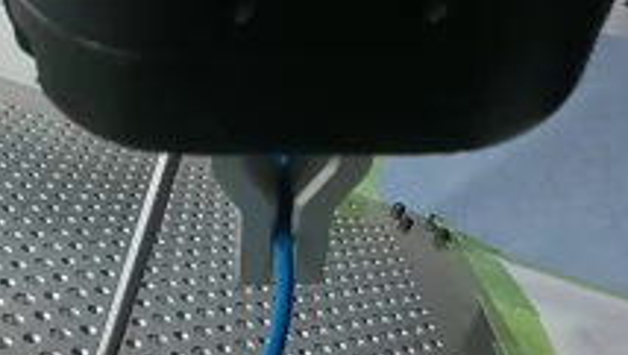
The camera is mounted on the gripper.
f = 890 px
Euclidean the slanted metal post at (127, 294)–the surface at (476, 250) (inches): 17.5
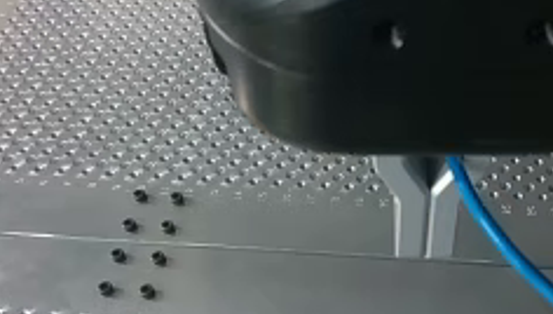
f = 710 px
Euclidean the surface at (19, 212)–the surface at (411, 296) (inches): 12.5
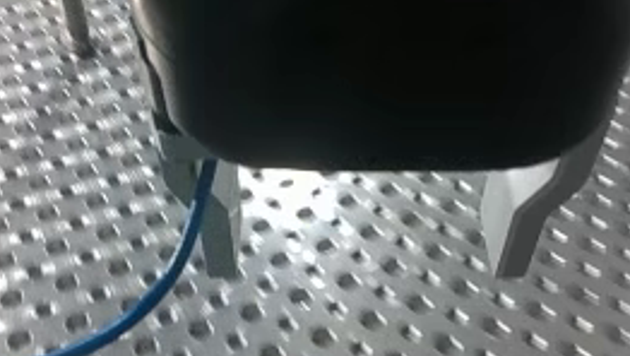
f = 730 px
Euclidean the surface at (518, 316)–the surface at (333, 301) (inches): 2.7
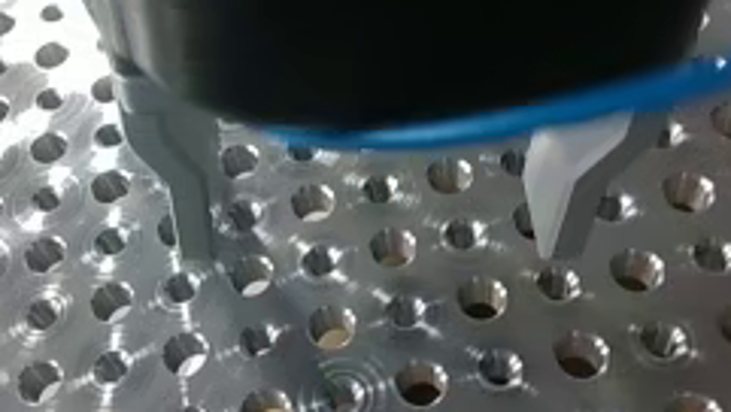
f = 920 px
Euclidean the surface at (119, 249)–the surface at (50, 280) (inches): 0.6
